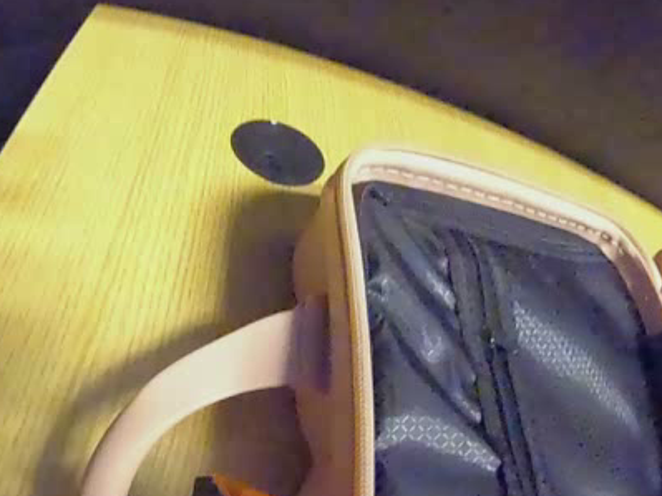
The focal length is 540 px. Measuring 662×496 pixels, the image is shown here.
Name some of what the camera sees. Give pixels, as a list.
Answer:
- suitcase (334,342)

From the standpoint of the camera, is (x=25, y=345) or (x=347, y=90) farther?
(x=347, y=90)

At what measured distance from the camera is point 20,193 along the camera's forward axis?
22.0 centimetres

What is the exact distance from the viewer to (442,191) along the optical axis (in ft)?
0.840

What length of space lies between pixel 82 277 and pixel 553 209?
0.828ft

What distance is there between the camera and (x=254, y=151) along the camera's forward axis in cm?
30.1

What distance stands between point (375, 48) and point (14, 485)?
374mm

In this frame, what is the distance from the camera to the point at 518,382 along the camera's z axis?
22.4cm

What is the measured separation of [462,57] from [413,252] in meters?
0.223

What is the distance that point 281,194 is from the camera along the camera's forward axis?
0.954ft

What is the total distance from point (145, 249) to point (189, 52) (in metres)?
0.185

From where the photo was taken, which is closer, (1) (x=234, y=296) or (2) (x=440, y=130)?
(1) (x=234, y=296)

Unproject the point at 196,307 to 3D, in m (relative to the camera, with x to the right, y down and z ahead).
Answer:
(-0.058, 0.030, 0.228)

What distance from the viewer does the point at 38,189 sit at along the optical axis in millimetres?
225

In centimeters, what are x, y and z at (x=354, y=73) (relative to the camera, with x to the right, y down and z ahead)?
(2.7, -14.9, 40.1)

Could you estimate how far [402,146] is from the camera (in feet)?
0.794

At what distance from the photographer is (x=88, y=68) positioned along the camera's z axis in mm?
288

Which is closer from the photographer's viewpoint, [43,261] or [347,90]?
[43,261]
